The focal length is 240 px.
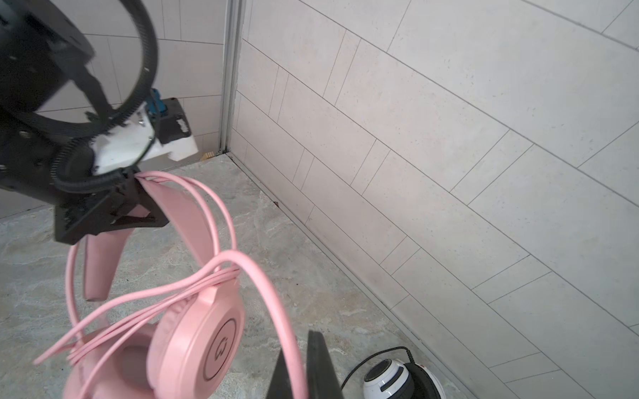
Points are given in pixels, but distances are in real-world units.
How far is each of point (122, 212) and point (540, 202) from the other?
1.860 feet

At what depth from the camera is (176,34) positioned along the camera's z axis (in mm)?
558

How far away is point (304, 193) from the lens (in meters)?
0.717

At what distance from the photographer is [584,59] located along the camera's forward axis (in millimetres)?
332

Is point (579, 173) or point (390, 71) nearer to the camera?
point (579, 173)

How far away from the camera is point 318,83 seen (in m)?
0.565

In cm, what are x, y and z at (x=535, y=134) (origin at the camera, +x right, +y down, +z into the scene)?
(31.6, -8.9, 38.0)

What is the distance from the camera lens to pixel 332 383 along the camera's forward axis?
2.57 inches

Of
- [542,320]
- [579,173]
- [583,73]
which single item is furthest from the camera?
[542,320]

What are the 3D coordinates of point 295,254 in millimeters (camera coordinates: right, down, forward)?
(-69, 143, 647)

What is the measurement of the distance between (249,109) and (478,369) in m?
0.875

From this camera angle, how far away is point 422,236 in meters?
0.542

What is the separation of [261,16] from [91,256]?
0.602 meters

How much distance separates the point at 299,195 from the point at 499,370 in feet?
2.011

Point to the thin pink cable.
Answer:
(181, 295)

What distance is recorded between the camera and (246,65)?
2.230ft

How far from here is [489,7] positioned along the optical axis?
0.365m

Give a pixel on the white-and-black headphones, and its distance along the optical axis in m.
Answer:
[388, 383], 0.431 m
